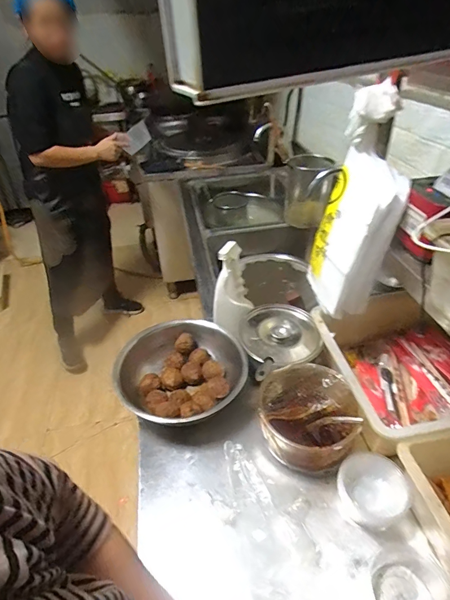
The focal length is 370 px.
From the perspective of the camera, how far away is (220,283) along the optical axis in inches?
31.50

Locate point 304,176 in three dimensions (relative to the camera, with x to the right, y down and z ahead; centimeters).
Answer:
(29.7, -46.1, 137.5)

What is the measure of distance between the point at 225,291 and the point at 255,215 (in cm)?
97.2

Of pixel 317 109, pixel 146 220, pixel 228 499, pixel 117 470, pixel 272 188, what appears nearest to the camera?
pixel 228 499

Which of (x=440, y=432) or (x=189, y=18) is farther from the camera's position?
(x=440, y=432)

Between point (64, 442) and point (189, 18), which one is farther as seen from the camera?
point (64, 442)

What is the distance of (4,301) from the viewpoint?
2.22m

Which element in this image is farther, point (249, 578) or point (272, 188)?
point (272, 188)

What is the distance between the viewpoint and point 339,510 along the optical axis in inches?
23.62

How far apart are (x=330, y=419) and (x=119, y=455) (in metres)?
1.17

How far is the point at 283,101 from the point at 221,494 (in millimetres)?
1684

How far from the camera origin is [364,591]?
50.7cm

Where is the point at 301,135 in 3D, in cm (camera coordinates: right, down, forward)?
(38.2, -82.2, 183.7)

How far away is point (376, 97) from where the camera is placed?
1.787 feet

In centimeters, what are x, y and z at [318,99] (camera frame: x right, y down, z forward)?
(43.0, -91.7, 168.1)

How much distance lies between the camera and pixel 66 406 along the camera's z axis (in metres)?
1.70

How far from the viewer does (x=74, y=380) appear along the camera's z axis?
181.3 cm

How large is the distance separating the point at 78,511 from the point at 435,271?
0.51m

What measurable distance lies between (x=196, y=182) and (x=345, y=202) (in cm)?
138.6

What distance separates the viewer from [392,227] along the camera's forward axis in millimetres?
620

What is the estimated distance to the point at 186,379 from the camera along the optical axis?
786mm

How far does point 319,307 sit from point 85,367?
4.745 ft

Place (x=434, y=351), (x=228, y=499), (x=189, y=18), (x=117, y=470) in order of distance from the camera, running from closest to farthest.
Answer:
(x=189, y=18)
(x=228, y=499)
(x=434, y=351)
(x=117, y=470)
